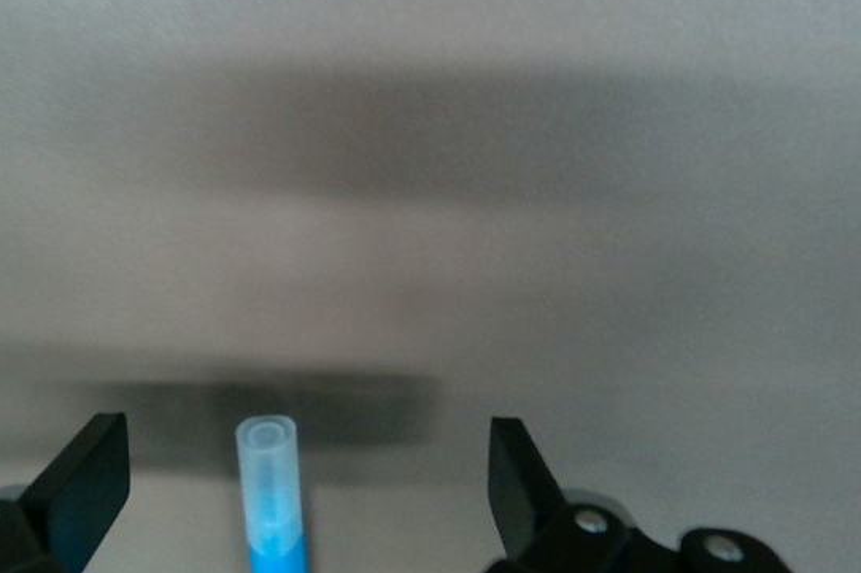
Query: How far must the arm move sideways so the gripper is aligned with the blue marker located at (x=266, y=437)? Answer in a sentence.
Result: The lateral offset of the blue marker from the gripper fingertips is 13 mm to the left.
